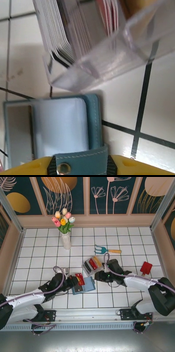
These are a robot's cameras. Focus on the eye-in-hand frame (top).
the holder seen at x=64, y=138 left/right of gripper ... left
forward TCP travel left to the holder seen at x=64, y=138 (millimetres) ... 65
